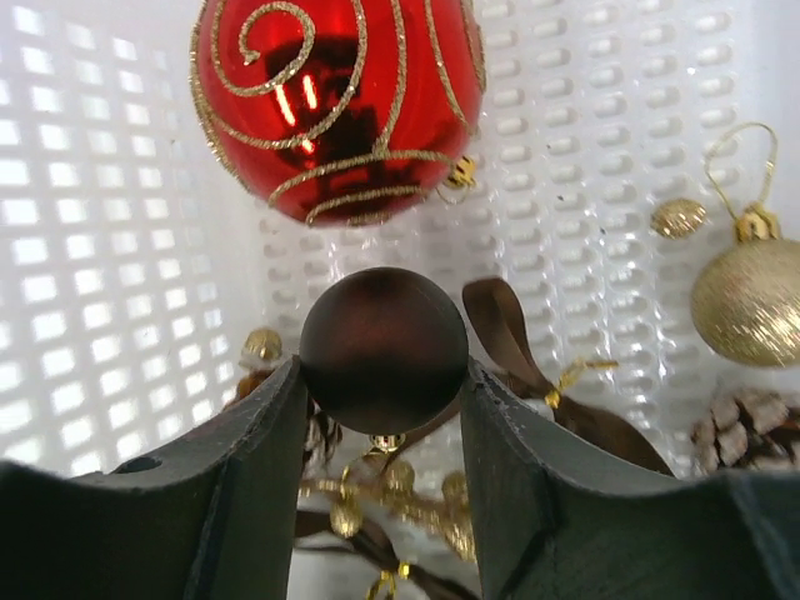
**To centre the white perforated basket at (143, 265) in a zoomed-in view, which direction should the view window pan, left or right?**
left

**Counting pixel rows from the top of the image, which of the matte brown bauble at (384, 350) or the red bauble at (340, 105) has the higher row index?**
the matte brown bauble

